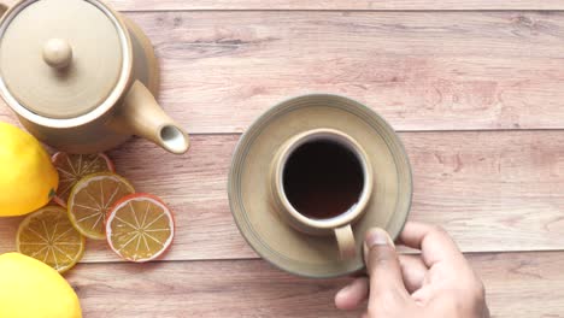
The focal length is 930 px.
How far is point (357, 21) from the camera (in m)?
0.805
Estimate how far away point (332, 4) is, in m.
0.802
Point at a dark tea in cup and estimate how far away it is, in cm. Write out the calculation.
Location: (323, 178)
Endpoints: (283, 183), (363, 175)
Size in the image = √((363 − 283)² + (183 − 175)²) = 80 px
Actual size ≈ 5.9 cm
Depth = focal length × actual size / size in the image = 930 × 5.9 / 80 = 68.6 cm
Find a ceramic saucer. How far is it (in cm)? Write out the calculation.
Location: (257, 183)
Endpoints: (245, 236), (389, 128)
Size in the image = √((389 − 245)² + (236 − 128)²) = 180 px
Actual size ≈ 13.3 cm
Depth = focal length × actual size / size in the image = 930 × 13.3 / 180 = 68.7 cm
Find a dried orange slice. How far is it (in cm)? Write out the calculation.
Location: (140, 228)
Endpoints: (111, 247), (169, 208)
Size in the image = √((169 − 111)² + (247 − 208)²) = 70 px
Actual size ≈ 5.8 cm
Depth = focal length × actual size / size in the image = 930 × 5.8 / 70 = 77.1 cm
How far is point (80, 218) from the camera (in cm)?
77.3
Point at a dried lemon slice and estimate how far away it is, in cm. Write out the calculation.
Location: (95, 201)
Endpoints: (77, 229), (115, 174)
Size in the image = √((115 − 77)² + (229 − 174)²) = 67 px
Actual size ≈ 5.6 cm
Depth = focal length × actual size / size in the image = 930 × 5.6 / 67 = 77.7 cm
